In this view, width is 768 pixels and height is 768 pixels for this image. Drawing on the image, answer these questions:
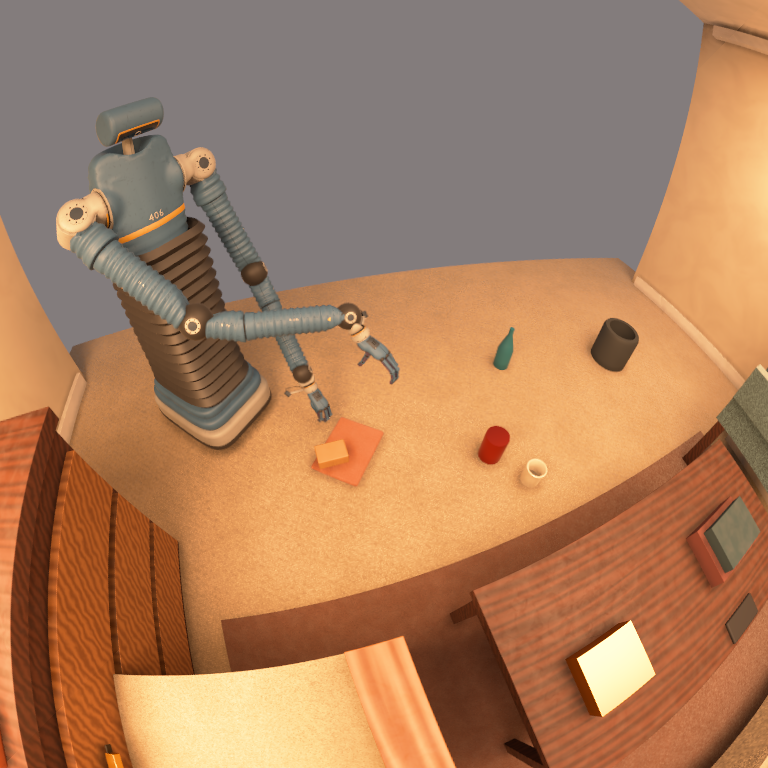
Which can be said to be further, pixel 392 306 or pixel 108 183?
pixel 392 306

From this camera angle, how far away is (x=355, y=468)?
1.46 meters

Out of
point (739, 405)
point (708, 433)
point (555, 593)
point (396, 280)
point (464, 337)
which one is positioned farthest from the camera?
point (396, 280)

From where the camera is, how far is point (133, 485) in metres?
1.35

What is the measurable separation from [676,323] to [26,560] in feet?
12.93

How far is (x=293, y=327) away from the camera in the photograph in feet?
3.42

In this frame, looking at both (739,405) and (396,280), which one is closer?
(739,405)

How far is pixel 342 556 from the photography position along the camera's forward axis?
122.9 cm

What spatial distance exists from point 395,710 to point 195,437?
143.4cm

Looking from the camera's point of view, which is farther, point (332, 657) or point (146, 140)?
point (146, 140)

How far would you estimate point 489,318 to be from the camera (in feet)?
7.34

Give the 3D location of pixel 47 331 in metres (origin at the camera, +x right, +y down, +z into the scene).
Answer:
(-1.937, -0.302, 1.402)

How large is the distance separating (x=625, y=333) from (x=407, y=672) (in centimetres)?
226.3

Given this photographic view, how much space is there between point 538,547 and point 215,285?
1.60 meters

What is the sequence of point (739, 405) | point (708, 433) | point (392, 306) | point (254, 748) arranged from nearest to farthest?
1. point (254, 748)
2. point (739, 405)
3. point (708, 433)
4. point (392, 306)

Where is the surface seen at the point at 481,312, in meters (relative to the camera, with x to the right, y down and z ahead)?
(0.645, -0.473, 2.279)

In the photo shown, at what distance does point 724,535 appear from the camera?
0.66m

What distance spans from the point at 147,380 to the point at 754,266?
4.23m

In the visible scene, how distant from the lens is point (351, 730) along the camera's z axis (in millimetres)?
467

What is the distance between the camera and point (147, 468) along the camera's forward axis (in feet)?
4.66

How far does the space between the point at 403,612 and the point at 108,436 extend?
1692mm

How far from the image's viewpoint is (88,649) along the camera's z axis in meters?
0.43

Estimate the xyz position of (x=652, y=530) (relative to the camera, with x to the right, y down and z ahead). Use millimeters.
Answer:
(803, 438, 798)
